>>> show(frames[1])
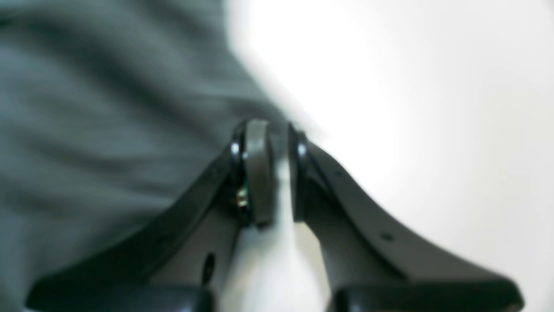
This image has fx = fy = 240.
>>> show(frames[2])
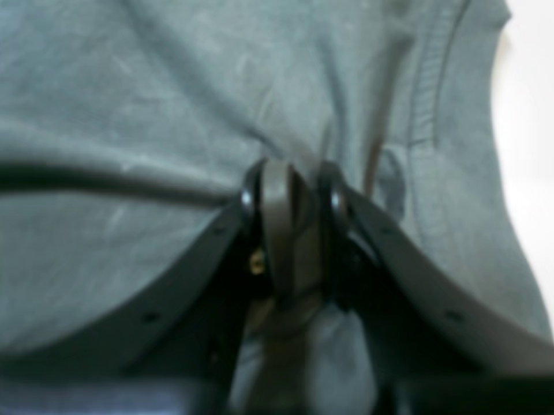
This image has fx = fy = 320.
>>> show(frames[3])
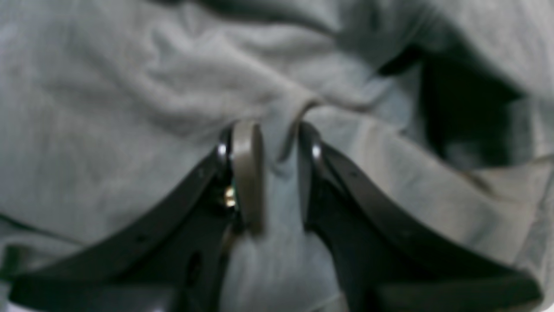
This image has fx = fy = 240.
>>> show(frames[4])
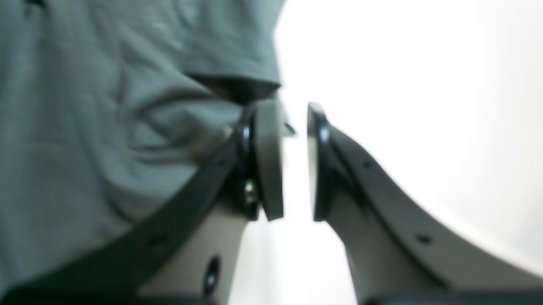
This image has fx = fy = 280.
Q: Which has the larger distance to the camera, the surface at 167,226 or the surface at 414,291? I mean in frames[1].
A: the surface at 167,226
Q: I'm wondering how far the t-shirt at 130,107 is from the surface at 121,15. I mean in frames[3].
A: 3.8 centimetres
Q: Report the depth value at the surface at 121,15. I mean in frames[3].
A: 9.9 centimetres
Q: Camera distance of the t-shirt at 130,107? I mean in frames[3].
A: 10.4 centimetres
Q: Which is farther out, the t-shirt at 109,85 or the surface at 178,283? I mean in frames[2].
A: the t-shirt at 109,85
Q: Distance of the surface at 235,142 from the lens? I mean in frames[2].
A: 12.2 centimetres
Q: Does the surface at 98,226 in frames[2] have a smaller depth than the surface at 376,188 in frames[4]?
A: no
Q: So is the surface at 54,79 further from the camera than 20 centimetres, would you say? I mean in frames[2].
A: no
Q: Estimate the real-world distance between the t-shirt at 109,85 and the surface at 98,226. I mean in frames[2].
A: 5.2 centimetres
